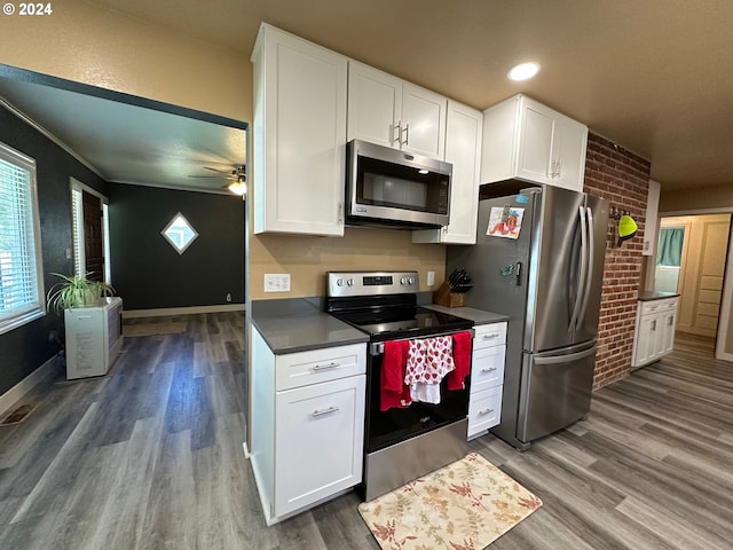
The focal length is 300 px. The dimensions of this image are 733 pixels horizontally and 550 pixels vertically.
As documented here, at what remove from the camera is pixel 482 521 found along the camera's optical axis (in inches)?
60.7

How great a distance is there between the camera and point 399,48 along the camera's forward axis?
5.39 feet

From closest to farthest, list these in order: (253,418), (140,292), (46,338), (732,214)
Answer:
(253,418) < (46,338) < (732,214) < (140,292)

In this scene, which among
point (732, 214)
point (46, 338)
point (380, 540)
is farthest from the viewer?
point (732, 214)

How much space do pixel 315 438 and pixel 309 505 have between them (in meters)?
0.43

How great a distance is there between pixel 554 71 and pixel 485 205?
34.6 inches

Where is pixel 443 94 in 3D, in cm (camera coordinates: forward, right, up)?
(209, 54, 126)

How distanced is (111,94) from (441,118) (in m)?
1.89

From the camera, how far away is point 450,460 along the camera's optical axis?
6.42 ft

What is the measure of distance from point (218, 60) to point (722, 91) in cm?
311

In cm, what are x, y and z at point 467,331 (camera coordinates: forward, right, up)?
(190, 64, -36)

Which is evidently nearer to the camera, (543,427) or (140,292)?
(543,427)

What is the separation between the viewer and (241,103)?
1752 millimetres

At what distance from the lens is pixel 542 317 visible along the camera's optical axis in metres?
2.04

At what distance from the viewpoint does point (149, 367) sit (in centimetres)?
339

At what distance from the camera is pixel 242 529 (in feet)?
4.77

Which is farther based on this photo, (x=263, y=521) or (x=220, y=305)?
(x=220, y=305)

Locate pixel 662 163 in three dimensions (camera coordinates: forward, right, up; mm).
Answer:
(3363, 3326, 1255)

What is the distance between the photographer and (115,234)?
5246 mm

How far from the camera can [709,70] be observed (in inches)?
67.0

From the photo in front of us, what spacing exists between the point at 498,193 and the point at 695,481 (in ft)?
7.64

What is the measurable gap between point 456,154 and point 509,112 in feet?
1.47

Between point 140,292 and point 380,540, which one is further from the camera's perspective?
point 140,292
